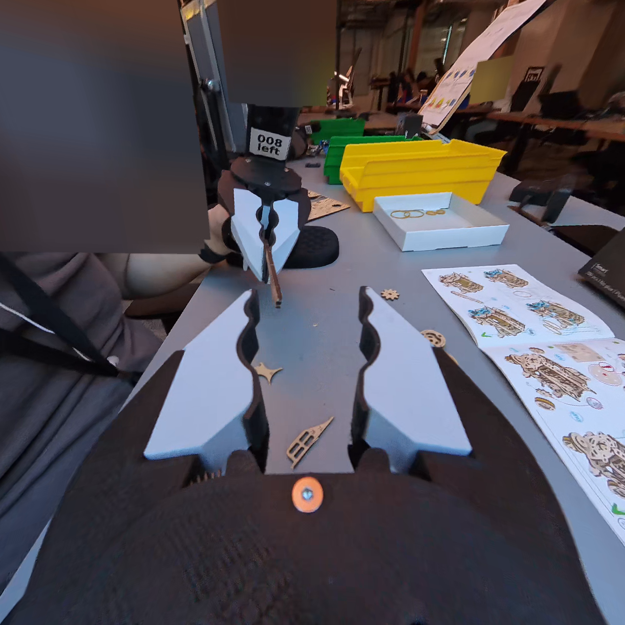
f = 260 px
What's the camera's distance to the spot at (527,349)? Use a full sentence.
Answer: Looking through the camera, the spot at (527,349) is about 257 mm away.
Depth reading at the spot at (270,317)? Use a full sentence.
Answer: The spot at (270,317) lies at roughly 314 mm from the camera.
Next: depth of the spot at (428,187) minus depth of the spot at (584,510). Use a full sentence.
Answer: The spot at (428,187) is farther from the camera than the spot at (584,510) by 384 mm.
How far is the spot at (431,184) from where the picture was taken? Use a full sentence.
Answer: From where the picture was taken, the spot at (431,184) is about 541 mm away.
